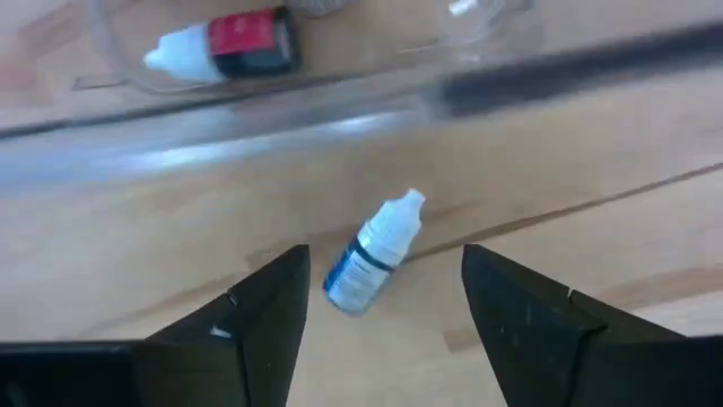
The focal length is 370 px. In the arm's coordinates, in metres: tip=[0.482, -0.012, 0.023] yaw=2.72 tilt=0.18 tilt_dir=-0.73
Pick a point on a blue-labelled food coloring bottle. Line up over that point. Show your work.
Blue-labelled food coloring bottle: at (369, 254)
Going straight down, the gripper lands at: (400, 239)
Gap right in the picture ~ -0.011 m
Gap up in the picture ~ -0.005 m
Picture right, in the arm's axes = (cos(yaw), sin(yaw)) = (cos(2.72), sin(2.72)) = (-0.912, 0.409)
Picture up, in the arm's axes = (-sin(yaw), cos(yaw)) = (-0.409, -0.912)
Move = gap right * picture right + gap up * picture up = -0.011 * (-0.912, 0.409) + (-0.005) * (-0.409, -0.912) = (0.012, 0.000) m
Target = tip + move = (0.482, -0.012) + (0.012, 0.000) = (0.494, -0.012) m
Length of the move = sqrt(0.012**2 + 0.000**2) = 0.012 m
Lined up already (within 0.02 m)? 0.012 < 0.02, so yes
